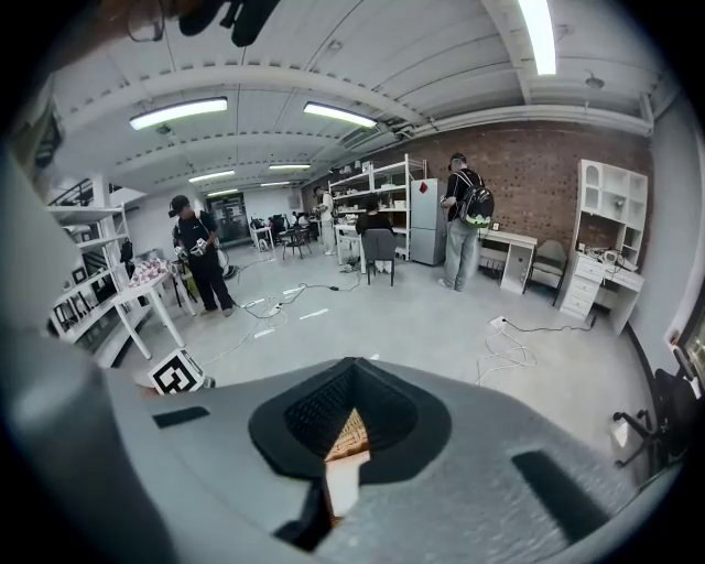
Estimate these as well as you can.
So how far away from us is the surface at (x=447, y=316) in this picture (m)? Just the number.
1.59
So how far away from us is the backpack at (x=469, y=220) in this picture (m)? Just the number.
1.50
So how far away from us is the surface at (x=221, y=187) in this picture (m)? Just the number.
5.29
